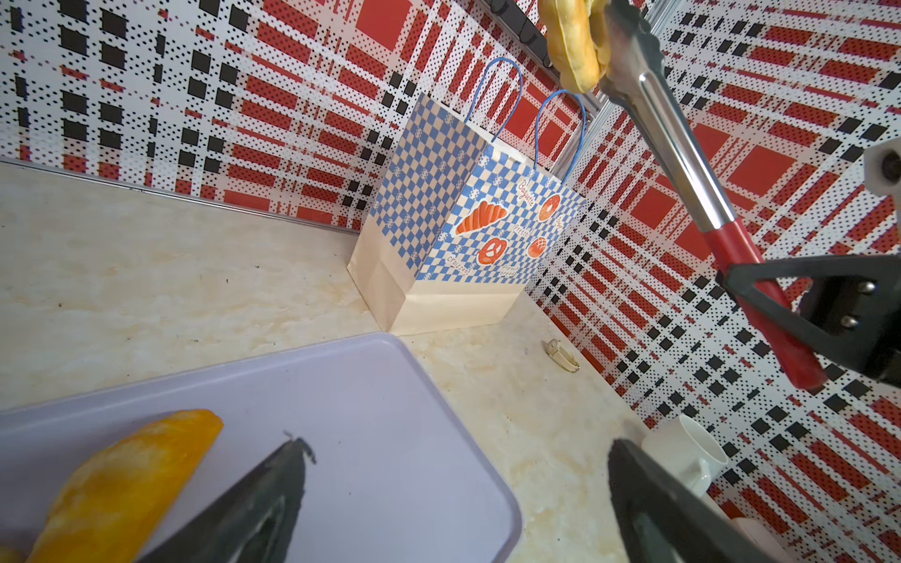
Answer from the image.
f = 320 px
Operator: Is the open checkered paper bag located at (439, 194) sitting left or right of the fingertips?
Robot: left
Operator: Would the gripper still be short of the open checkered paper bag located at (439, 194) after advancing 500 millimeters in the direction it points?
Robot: no
